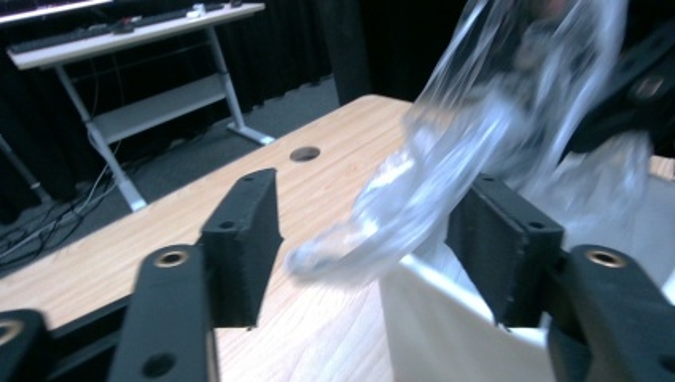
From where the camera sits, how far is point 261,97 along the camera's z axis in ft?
8.141

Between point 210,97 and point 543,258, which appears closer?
point 543,258

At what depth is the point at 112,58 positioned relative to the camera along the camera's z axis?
5.726 feet

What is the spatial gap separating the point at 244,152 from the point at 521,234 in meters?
2.009

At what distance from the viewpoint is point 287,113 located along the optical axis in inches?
92.58

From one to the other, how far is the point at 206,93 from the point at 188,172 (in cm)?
48.4

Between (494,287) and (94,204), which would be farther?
(94,204)

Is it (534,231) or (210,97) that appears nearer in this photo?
(534,231)

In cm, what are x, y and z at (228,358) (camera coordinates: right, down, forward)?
(-8.9, 14.0, 28.4)

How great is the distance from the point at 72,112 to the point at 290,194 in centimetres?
179.8

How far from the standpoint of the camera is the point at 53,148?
5.577 feet

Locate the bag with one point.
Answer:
(413, 198)

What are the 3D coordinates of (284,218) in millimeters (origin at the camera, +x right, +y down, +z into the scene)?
(-64, 35, 426)

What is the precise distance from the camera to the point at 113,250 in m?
0.415

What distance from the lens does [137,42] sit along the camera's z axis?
4.750 feet

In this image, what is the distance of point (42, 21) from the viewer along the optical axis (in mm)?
1531

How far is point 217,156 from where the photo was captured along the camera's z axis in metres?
1.978

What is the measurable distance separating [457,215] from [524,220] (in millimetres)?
28
